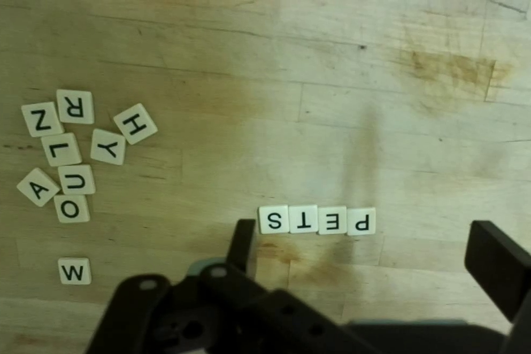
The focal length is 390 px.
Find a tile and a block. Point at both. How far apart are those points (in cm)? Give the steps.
Tile: at (39, 113), depth ≈ 22.6 cm
Block: at (37, 186), depth ≈ 24.1 cm
Gap in the image plane ≈ 4.3 cm
Depth gap = 24.1 - 22.6 = 1.5 cm
Distance = sqrt(gap in the image plane^2 + depth gap^2) = sqrt(4.3^2 + 1.5^2) = 4.6 cm
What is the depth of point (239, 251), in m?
0.130
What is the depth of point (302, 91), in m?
0.229
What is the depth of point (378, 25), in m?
0.218
